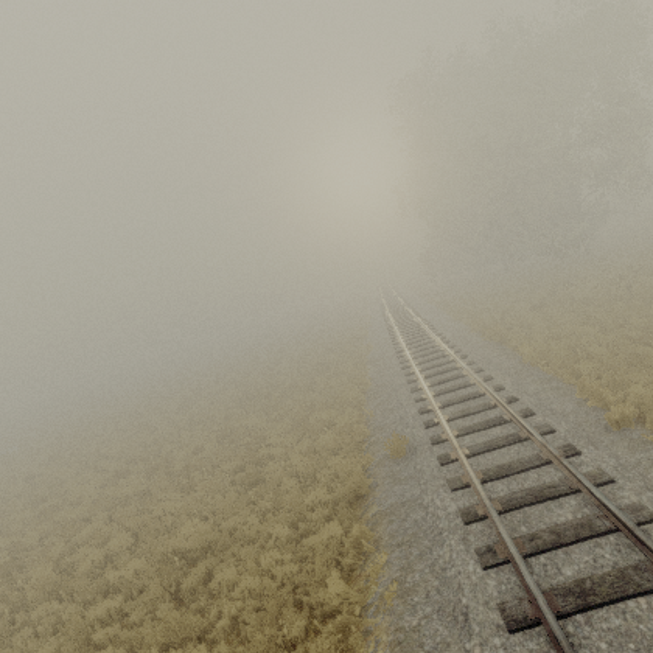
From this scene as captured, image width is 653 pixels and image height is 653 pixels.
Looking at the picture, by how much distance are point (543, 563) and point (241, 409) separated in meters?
18.9

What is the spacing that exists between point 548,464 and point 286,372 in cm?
2299

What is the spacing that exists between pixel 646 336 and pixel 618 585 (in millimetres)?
11422

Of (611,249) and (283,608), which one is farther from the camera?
(611,249)

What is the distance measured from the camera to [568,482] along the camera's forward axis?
7757 mm

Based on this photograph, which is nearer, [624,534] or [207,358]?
[624,534]

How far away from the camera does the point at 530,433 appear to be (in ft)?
32.0

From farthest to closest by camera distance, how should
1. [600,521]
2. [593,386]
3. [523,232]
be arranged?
1. [523,232]
2. [593,386]
3. [600,521]

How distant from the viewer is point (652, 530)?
239 inches

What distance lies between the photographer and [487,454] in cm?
989

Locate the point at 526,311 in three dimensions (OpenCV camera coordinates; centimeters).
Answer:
(959, -61, 2336)

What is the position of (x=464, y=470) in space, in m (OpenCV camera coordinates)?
(2.73, 2.87, 9.41)

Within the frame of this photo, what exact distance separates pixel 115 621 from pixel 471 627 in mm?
7291

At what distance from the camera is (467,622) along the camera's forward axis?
18.8 feet

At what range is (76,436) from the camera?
32.8 meters

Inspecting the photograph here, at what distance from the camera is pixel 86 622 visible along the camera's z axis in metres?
9.15

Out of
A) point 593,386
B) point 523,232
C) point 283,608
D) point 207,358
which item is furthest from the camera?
point 207,358

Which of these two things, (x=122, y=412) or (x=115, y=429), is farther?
(x=122, y=412)

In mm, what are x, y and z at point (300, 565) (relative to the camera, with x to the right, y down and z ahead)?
(-476, 4507, 8960)

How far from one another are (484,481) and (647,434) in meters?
3.37
